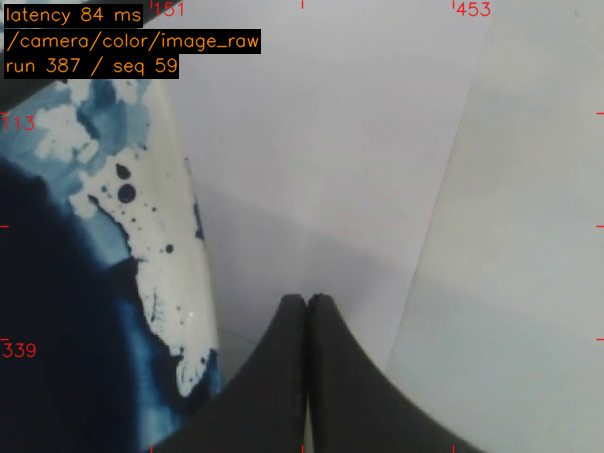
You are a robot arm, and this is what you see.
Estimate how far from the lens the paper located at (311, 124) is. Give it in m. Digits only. 0.153
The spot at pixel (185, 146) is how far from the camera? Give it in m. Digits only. 0.144
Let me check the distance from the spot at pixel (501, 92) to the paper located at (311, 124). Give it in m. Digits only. 0.071
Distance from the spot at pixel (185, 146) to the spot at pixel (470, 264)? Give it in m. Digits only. 0.095
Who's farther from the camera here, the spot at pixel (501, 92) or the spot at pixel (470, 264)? spot at pixel (501, 92)
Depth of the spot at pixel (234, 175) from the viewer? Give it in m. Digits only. 0.143
